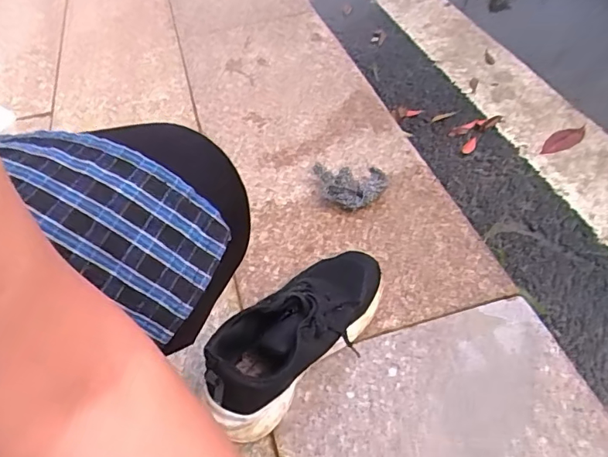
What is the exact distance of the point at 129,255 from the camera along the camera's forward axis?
0.850 ft

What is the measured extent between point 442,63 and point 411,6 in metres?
0.266

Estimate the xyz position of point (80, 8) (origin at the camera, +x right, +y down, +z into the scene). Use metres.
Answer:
(-0.577, -0.567, 1.290)

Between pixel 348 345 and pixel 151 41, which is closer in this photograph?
pixel 348 345

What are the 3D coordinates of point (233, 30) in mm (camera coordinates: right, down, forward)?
(-154, -429, 1085)

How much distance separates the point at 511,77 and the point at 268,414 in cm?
78.3

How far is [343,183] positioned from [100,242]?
45.1cm

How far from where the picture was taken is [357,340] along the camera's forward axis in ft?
1.799

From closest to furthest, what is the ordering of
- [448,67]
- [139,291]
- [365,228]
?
[139,291]
[365,228]
[448,67]

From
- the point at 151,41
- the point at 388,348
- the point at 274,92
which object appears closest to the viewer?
the point at 388,348

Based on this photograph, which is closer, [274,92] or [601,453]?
[601,453]

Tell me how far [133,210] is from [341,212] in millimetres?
447

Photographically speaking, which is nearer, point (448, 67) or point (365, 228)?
point (365, 228)

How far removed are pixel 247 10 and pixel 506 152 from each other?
2.254 ft

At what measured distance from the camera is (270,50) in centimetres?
102.2

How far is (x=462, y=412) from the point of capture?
1.595ft

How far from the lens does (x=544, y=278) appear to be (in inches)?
26.06

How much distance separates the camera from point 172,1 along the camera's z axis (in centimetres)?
126.8

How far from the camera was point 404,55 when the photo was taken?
106.5cm

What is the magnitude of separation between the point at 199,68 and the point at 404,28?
49.0 centimetres

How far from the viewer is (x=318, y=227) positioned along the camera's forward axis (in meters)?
0.674

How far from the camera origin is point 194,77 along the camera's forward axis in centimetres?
98.7

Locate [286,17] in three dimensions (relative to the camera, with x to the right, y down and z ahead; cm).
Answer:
(-4.0, -48.2, 114.1)
